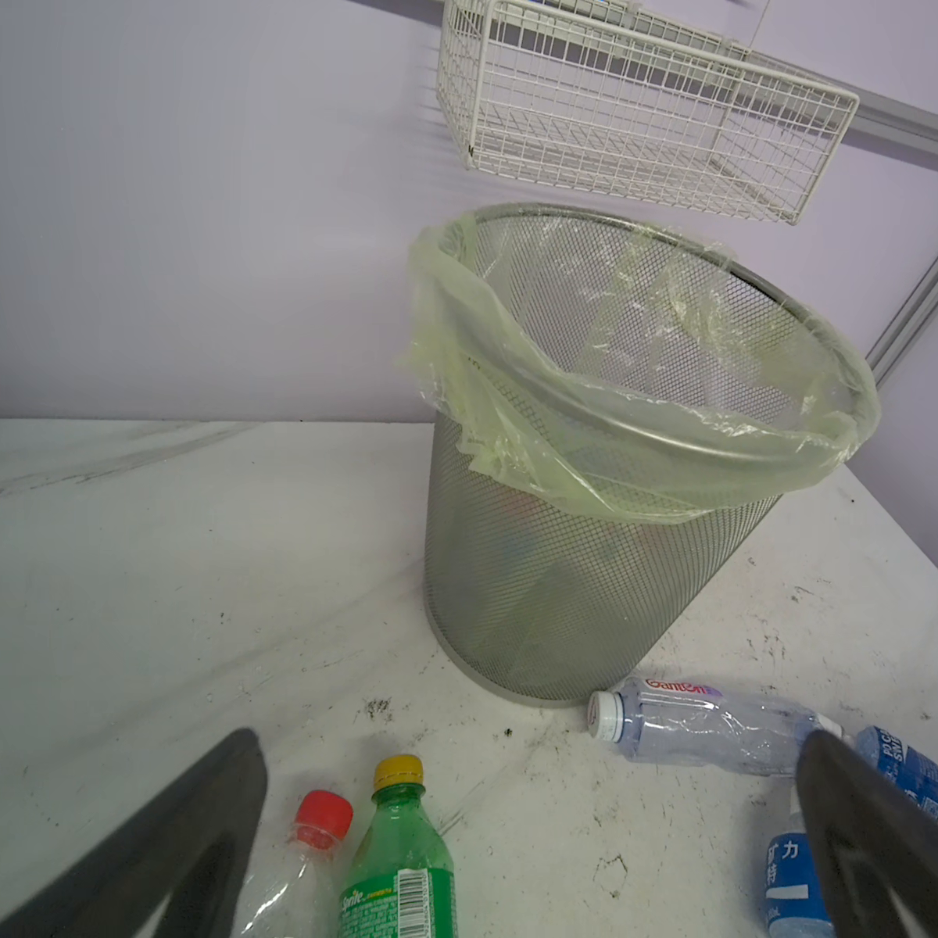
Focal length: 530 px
Input: left or right of the jaws: the green bottle at [399, 861]
Output: Left
Input: What's the horizontal offset of the red-capped bottle at [320, 819] from the tool tip in this view, in millimeters?
Output: Left: 123 millimetres
Input: which way in the cam pic up or down so the jaws face the red-capped bottle at [320, 819]
Output: Down
Input: How far does the camera sit from the green bottle at [399, 861], in millimeters?
Output: 283 millimetres
Input: In the direction the fingers point, how far is the red-capped bottle at [320, 819] ahead of the jaws, in millimeters?
Output: 127 millimetres
